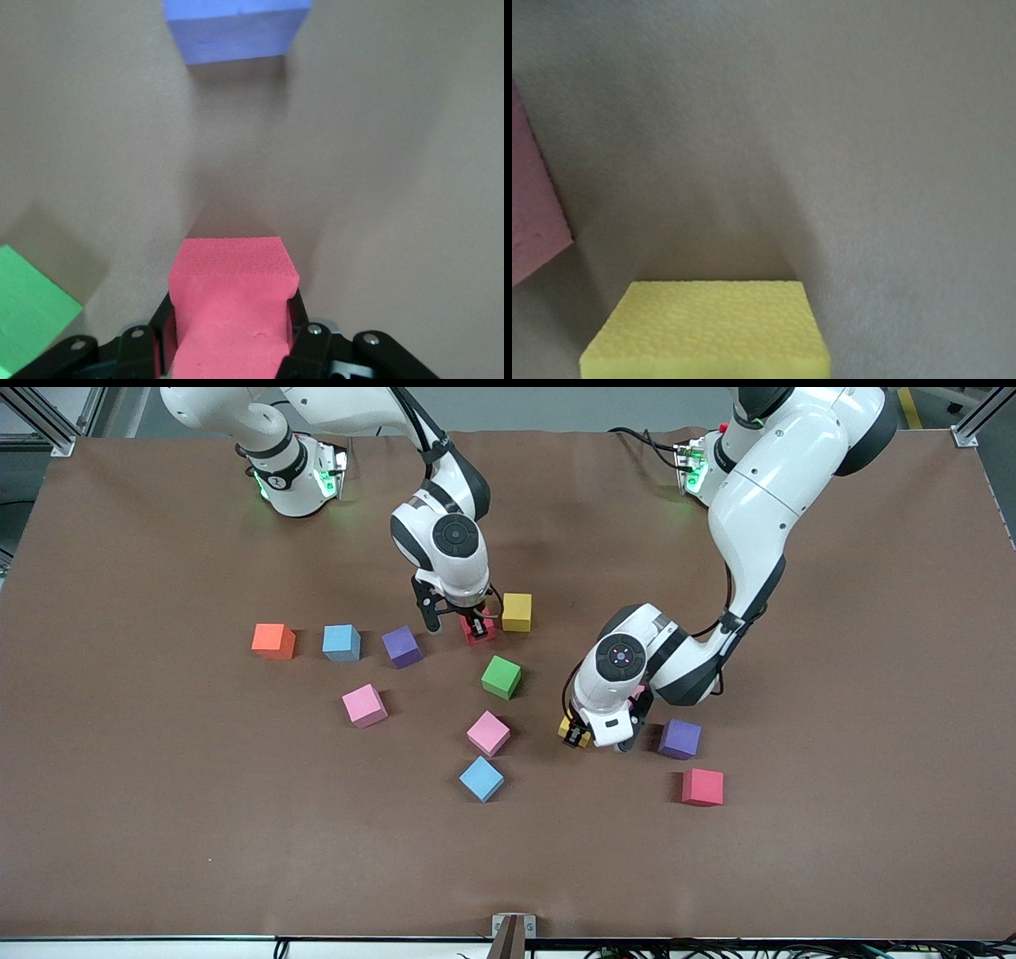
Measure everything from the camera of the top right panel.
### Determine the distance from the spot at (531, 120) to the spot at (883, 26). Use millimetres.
They're about 121 millimetres apart.

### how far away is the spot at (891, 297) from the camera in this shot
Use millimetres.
Close to 176 millimetres.

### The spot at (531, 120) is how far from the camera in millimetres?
Roughly 160 millimetres.

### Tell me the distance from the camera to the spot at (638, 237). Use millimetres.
167 millimetres.

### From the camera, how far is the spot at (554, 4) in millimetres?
The depth is 156 millimetres.

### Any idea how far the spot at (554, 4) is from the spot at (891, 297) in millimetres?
They're about 152 millimetres apart.

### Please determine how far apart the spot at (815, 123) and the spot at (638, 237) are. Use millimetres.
Around 72 millimetres.

